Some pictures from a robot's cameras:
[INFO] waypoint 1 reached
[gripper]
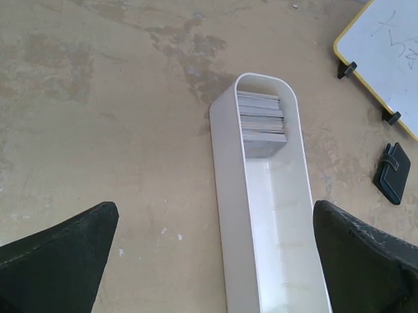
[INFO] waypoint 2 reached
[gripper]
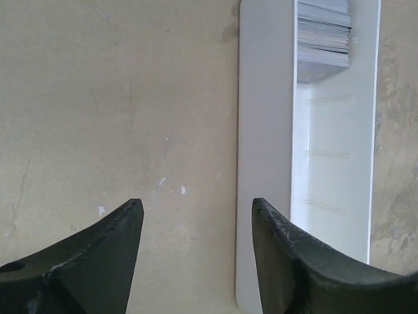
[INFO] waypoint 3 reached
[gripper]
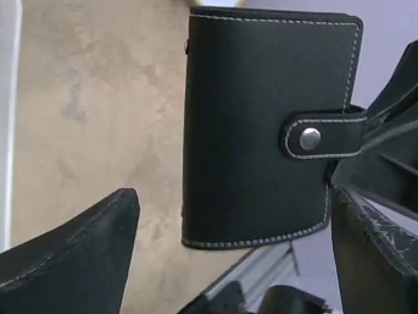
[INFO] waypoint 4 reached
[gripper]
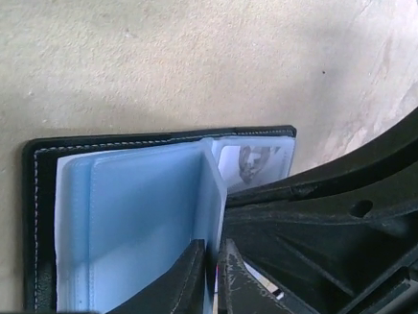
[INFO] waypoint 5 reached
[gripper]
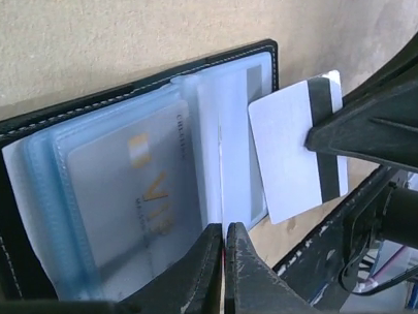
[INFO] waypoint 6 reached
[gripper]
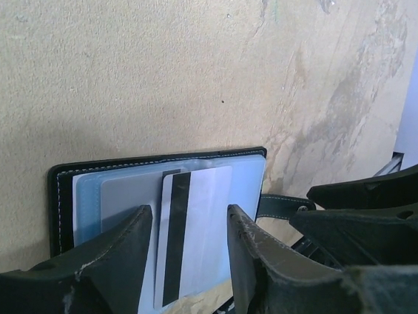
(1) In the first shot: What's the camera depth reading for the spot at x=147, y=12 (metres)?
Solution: Approximately 0.464 m.
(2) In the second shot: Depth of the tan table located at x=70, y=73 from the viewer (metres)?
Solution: Approximately 0.238 m.
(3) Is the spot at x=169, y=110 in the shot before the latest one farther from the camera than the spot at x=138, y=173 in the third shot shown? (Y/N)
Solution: N.
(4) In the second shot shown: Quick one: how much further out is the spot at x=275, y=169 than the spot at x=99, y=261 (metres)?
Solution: Approximately 0.166 m.
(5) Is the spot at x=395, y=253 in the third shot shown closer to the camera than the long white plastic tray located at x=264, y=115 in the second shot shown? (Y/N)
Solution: Y.
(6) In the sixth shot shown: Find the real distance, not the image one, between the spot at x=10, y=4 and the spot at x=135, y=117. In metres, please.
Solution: Approximately 0.064 m.
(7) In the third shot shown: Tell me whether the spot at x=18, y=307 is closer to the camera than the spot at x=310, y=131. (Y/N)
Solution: Y.
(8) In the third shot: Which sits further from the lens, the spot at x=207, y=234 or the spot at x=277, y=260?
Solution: The spot at x=277, y=260.
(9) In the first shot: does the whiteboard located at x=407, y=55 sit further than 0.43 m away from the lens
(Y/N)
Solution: Y.
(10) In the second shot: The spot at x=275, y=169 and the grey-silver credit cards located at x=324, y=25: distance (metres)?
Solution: Approximately 0.136 m.
